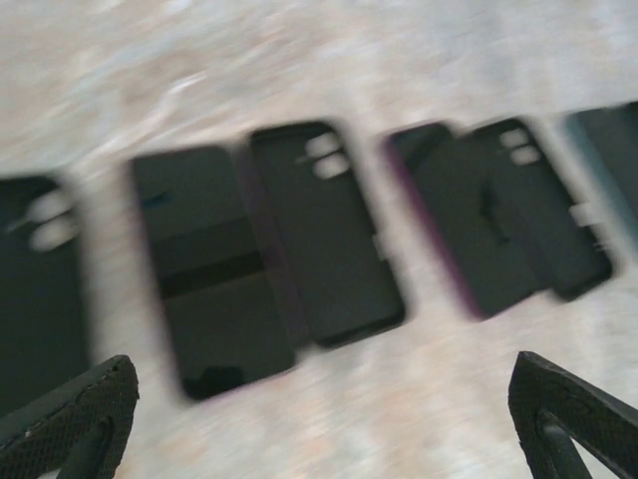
- What is the depth value of the phone case at (329, 230), in centimetres? Roughly is fine. Number only.
= 25
- So how far away from us is the spot at pixel (48, 189) in this picture, in centimetres? Roughly is fine. Number only.
= 21
- How far does the camera sit from the spot at pixel (97, 445), in centimetres? Roughly is fine. Number only.
= 8
- Please report how much more distance separates the camera from the spot at pixel (443, 171) than from the spot at pixel (279, 207). Measure in centimetres. Roughly is fine. Number only.
= 4
- Along the viewing direction, how far away is the spot at pixel (18, 130), in centimetres? Roughly is fine. Number only.
= 23
- Give me the depth of the spot at pixel (241, 186). Measure in centimetres. Roughly is fine. Number only.
= 24
- Looking at this photo, what's the depth of the spot at pixel (601, 59), in centimetres? Roughly is fine. Number only.
= 42
